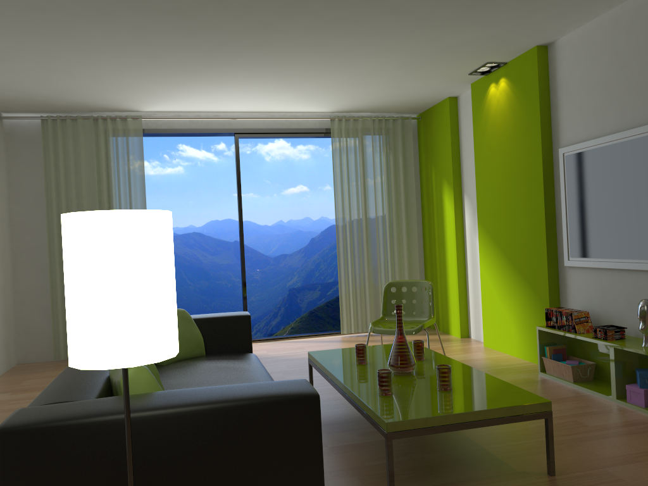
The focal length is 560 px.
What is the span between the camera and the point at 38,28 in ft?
12.1

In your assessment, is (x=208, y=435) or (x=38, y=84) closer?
(x=208, y=435)

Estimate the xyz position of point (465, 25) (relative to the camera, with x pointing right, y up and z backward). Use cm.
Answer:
(102, 157, -404)

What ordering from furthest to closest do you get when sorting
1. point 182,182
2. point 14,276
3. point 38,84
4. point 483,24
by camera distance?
point 182,182 → point 14,276 → point 38,84 → point 483,24

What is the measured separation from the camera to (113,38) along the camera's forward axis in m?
3.95

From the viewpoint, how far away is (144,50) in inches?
166

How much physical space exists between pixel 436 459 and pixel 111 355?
2000 mm

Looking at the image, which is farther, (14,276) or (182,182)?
(182,182)

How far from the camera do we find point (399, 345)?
3.23 m

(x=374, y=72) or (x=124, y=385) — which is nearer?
(x=124, y=385)

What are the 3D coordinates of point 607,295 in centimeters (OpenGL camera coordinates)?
(205, -38, -405)

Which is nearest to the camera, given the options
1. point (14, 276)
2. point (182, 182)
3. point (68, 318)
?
point (68, 318)

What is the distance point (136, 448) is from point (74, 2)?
9.06 ft

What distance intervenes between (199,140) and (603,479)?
1118 centimetres

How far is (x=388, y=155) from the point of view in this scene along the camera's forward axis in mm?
6787

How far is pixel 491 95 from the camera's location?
526 centimetres

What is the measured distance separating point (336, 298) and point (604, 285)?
350 inches

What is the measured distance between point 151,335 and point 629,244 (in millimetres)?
3435

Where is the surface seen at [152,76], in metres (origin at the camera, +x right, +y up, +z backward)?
(-1.49, 1.44, -4.87)

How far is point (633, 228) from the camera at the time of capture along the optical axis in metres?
3.75

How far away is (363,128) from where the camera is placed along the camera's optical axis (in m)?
6.67

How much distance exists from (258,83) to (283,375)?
105 inches

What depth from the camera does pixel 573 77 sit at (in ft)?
14.1
